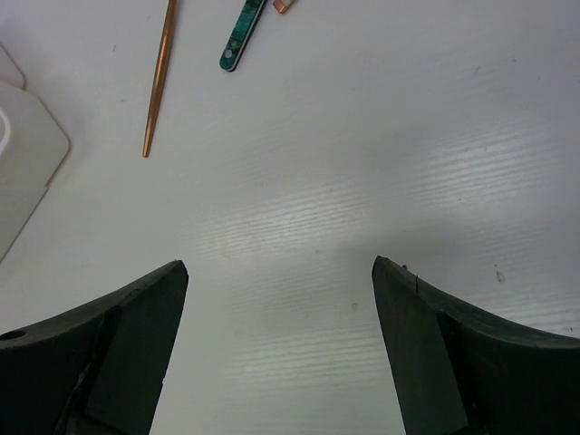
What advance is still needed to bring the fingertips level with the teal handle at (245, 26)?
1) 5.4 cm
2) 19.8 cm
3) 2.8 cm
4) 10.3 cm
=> 2
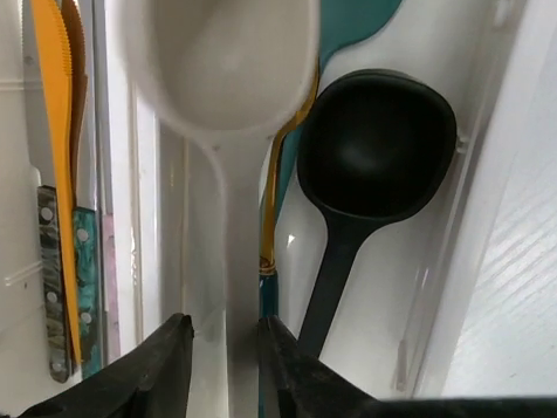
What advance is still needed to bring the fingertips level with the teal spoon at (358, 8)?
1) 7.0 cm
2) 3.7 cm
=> 1
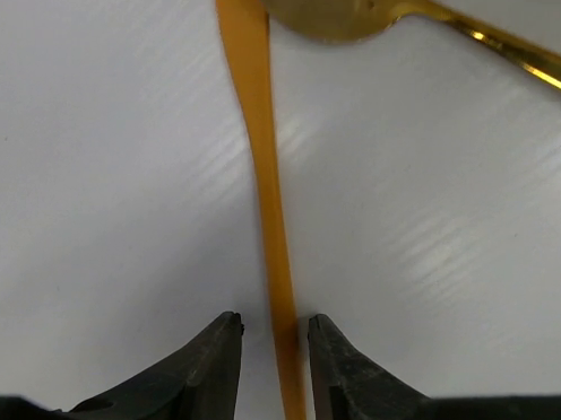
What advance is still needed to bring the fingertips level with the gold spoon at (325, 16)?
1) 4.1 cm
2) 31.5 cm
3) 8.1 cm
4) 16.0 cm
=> 1
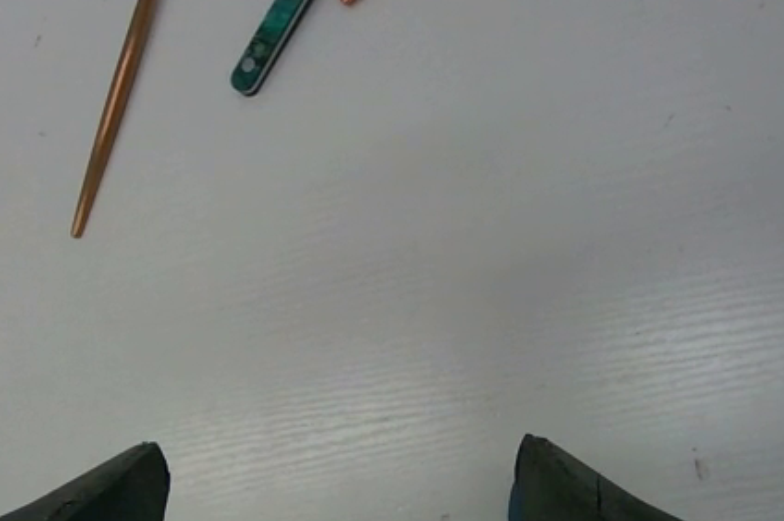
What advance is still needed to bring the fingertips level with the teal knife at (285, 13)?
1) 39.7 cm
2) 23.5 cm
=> 2
